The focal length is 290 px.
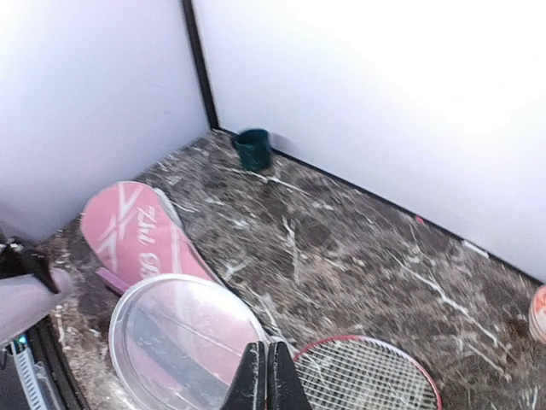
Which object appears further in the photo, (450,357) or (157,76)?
(157,76)

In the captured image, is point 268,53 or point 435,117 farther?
point 268,53

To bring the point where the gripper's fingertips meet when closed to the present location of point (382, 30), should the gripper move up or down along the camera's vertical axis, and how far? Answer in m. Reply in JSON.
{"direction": "up", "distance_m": 0.366}

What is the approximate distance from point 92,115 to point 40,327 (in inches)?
21.93

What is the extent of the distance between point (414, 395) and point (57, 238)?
2.864ft

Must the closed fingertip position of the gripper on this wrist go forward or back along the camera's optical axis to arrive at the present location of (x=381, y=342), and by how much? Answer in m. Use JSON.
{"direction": "forward", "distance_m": 0.299}

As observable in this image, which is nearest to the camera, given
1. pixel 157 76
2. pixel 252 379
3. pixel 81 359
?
pixel 252 379

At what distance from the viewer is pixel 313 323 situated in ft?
1.456

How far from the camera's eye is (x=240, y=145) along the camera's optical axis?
0.719 meters

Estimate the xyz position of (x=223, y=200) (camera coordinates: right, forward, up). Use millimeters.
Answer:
(-100, 692, 12)

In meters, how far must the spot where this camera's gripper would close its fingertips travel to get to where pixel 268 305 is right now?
0.402

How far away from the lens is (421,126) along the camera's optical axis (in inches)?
19.12

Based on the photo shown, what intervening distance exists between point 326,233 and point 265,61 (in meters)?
0.447

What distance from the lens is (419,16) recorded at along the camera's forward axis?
0.368 metres

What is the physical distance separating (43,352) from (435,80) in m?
0.899

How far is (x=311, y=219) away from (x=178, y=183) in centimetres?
37.7

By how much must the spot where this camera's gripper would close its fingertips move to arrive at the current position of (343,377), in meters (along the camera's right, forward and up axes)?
(0.115, 0.275, -0.201)

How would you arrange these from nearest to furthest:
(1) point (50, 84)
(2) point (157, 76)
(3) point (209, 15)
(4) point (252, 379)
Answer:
(4) point (252, 379) → (1) point (50, 84) → (3) point (209, 15) → (2) point (157, 76)

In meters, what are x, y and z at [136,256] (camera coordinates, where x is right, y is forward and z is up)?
(-0.275, 0.579, -0.110)

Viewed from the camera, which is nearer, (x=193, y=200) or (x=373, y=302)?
(x=373, y=302)

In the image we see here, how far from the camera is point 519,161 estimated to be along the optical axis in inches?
14.38

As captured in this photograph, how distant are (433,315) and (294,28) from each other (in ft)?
2.069

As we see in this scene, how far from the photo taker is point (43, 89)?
0.549 m

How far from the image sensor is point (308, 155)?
2.490 ft

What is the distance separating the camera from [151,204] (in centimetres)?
68.5

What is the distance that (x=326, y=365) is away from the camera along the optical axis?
38.8 cm

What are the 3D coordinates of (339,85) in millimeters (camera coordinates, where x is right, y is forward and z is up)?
(157, 573, 253)
